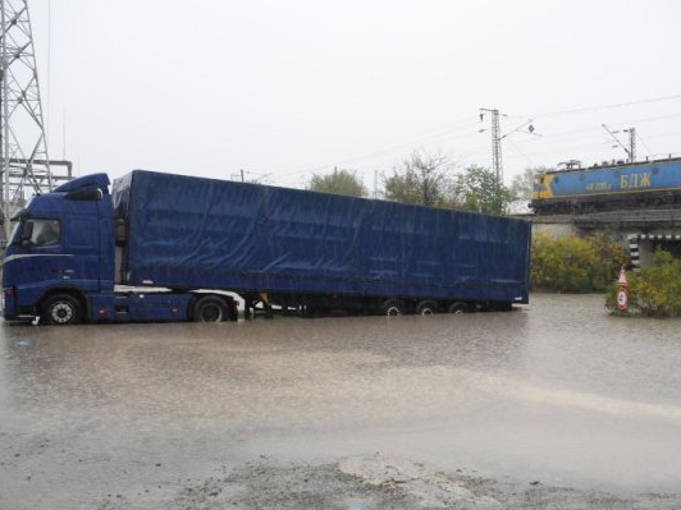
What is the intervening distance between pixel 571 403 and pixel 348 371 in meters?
3.11

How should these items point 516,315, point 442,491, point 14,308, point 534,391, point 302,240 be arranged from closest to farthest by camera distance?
point 442,491
point 534,391
point 14,308
point 302,240
point 516,315

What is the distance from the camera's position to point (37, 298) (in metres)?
14.2

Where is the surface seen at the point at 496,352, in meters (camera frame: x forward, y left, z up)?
(11.68, -2.74, -1.71)

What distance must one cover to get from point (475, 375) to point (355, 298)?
890cm

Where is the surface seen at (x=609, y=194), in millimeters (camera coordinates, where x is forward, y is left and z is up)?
(41528, -16932, 3780)

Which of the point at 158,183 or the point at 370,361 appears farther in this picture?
the point at 158,183

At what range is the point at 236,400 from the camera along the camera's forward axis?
7413 millimetres

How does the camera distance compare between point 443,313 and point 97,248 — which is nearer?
point 97,248

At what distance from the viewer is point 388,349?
1168 cm

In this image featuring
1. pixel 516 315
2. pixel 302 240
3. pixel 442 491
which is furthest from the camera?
pixel 516 315

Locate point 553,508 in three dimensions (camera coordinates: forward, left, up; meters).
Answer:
(4.35, -1.40, -1.67)

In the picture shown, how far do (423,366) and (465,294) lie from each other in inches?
392

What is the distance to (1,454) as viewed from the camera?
5454 mm

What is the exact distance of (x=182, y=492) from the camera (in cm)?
460

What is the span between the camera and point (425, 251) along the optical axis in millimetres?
18786

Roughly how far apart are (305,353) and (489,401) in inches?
163

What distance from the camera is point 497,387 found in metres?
8.39

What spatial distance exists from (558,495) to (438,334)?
9654 mm

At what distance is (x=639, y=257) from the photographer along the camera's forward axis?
35919 millimetres

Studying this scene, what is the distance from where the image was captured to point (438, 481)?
486cm

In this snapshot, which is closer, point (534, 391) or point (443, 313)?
point (534, 391)

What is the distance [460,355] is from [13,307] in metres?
9.21
